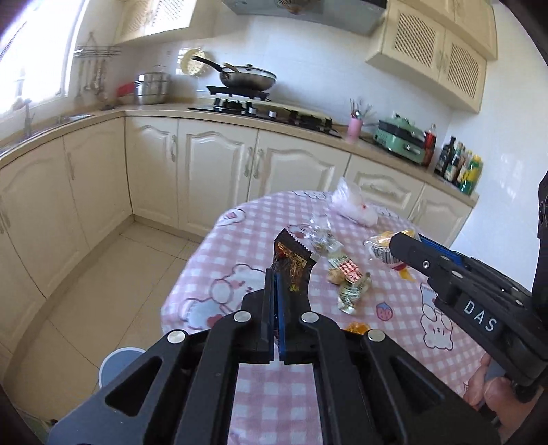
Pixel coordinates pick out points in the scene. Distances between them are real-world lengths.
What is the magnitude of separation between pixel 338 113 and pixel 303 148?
62.0 centimetres

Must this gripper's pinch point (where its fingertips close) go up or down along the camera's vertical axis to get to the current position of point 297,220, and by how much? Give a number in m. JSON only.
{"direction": "up", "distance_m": 0.039}

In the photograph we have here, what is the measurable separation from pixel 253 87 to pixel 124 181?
0.950 meters

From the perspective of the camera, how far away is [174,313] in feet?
0.645

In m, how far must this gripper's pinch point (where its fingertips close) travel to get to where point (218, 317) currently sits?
0.100

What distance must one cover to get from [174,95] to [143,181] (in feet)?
2.466

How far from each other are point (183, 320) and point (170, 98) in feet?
5.477

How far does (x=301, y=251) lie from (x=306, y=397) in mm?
132

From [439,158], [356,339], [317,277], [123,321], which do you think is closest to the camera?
[356,339]

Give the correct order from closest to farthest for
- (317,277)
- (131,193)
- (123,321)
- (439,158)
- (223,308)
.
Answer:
(223,308) → (317,277) → (123,321) → (439,158) → (131,193)

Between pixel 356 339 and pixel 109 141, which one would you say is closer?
pixel 356 339

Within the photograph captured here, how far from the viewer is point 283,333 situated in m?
0.073

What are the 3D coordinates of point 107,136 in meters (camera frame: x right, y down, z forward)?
(-0.882, -0.461, 0.794)

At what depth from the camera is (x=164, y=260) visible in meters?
1.090

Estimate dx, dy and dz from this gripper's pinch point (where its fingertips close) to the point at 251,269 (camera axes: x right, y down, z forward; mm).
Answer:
(-27, 23, 126)

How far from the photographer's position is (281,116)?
100.8 centimetres

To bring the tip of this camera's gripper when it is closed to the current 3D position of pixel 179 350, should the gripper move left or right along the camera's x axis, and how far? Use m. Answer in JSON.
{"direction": "left", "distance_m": 0.032}

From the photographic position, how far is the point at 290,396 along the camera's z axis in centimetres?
13.5

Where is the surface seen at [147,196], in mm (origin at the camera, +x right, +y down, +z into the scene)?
(-783, -163, 1135)

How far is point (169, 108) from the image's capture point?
89.1cm

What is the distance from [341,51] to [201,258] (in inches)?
57.35

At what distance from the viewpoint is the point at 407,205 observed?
88.0 cm

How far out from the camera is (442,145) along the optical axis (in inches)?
44.11

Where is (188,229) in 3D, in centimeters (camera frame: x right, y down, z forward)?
(-51.4, 3.9, 120.7)

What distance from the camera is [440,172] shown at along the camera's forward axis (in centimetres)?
93.4

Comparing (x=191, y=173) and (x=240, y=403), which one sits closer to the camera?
(x=240, y=403)
